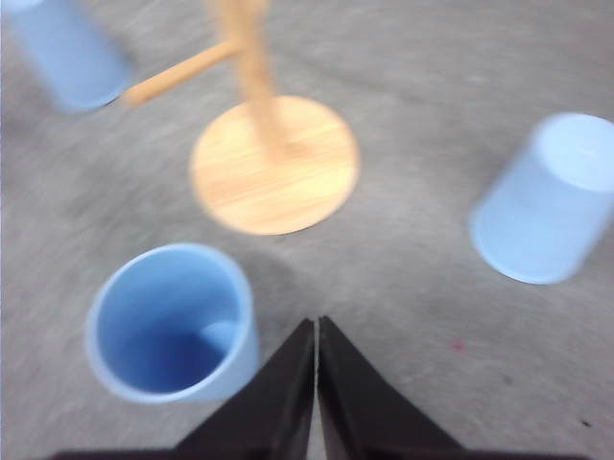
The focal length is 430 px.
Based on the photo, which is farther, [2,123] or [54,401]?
[2,123]

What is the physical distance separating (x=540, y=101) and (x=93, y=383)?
0.453 metres

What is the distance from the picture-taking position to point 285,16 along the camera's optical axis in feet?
1.633

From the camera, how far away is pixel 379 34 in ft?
1.555

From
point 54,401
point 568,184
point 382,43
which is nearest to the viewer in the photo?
point 568,184

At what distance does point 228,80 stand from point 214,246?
19.5 cm

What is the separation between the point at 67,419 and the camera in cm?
30.6

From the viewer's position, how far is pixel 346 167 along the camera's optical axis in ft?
1.243

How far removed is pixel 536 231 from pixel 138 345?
0.861ft

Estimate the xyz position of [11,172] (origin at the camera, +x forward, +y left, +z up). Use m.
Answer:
(0.417, 0.290, 0.054)

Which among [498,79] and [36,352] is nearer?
[36,352]

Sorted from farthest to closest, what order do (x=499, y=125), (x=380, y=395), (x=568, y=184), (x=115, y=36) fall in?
(x=115, y=36) → (x=499, y=125) → (x=568, y=184) → (x=380, y=395)

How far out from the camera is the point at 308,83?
17.53 inches

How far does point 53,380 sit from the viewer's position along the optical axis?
0.319 m

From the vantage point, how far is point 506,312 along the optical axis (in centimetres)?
32.2

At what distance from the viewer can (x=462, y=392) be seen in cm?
29.8

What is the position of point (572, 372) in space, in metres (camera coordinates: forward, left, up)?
(0.300, -0.177, -0.099)

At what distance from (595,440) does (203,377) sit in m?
0.264

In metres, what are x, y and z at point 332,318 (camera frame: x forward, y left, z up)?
(0.328, -0.013, -0.068)

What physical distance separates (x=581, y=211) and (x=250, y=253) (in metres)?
0.235

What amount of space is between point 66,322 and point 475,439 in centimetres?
31.0

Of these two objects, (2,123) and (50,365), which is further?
(2,123)

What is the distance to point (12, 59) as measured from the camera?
1.639 feet
